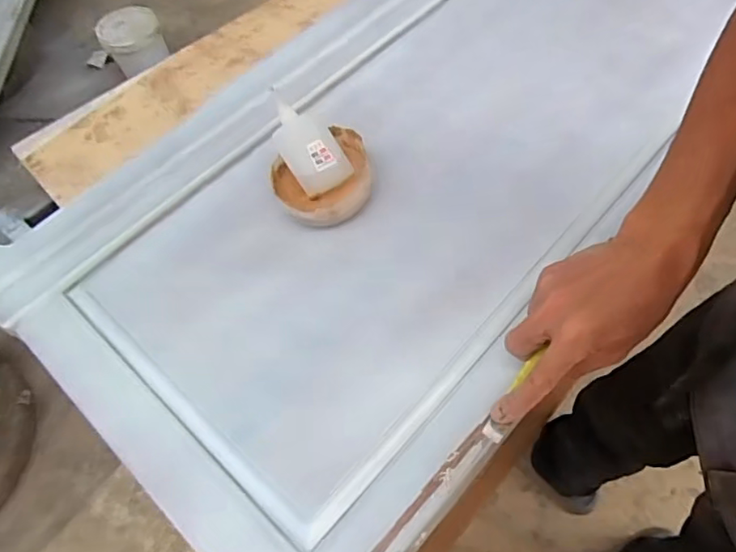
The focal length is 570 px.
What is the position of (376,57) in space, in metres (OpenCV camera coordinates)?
(0.012, -0.257, 0.669)

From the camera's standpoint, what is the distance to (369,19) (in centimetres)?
69.0

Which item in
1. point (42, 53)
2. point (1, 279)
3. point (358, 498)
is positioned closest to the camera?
point (358, 498)

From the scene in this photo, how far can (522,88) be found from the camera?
23.62 inches

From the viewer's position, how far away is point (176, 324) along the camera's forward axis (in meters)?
0.520

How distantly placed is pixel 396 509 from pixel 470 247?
0.231m

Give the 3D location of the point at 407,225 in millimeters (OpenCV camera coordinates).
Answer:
(38, -47, 530)

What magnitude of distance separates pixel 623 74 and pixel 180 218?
0.485 metres

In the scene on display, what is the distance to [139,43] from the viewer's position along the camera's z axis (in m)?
1.766

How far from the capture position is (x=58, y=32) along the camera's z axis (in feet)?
6.802

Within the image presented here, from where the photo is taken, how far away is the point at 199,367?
0.494 meters

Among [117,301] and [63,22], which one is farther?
[63,22]

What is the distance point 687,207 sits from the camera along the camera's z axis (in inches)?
14.29

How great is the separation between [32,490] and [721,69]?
145.2 centimetres

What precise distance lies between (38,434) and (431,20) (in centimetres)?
120.4

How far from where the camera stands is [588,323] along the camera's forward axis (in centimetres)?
37.1

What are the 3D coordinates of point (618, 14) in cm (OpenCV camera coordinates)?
(30.2, -31.5, 65.8)

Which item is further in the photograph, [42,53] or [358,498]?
[42,53]

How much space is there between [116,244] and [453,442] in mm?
375

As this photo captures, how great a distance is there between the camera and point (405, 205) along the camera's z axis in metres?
0.540

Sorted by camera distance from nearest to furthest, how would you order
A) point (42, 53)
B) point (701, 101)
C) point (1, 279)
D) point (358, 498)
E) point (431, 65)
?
point (701, 101) → point (358, 498) → point (1, 279) → point (431, 65) → point (42, 53)

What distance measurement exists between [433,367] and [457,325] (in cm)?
4.2
